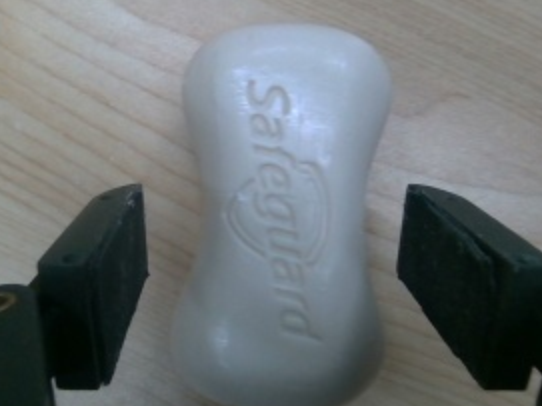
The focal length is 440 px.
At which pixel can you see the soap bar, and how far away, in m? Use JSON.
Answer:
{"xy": [283, 223], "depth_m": 0.095}

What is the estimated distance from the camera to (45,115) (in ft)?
0.410

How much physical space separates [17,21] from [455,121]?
13.4 centimetres

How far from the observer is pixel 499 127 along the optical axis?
0.412 feet

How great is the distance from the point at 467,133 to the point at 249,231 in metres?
0.072

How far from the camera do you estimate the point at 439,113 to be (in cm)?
12.6

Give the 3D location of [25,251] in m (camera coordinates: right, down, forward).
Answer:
(-0.073, 0.014, 0.124)

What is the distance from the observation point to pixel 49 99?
125mm

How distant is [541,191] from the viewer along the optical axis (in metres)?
0.125

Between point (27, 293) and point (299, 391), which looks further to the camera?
point (299, 391)

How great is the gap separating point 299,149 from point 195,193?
42 millimetres

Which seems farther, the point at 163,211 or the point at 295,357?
the point at 163,211

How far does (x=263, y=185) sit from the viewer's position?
0.311ft

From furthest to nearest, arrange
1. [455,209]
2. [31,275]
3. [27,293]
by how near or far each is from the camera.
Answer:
1. [31,275]
2. [455,209]
3. [27,293]

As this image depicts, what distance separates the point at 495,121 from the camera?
0.412 ft

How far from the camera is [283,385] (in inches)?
3.81

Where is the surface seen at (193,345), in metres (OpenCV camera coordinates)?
(-0.018, 0.032, 0.098)
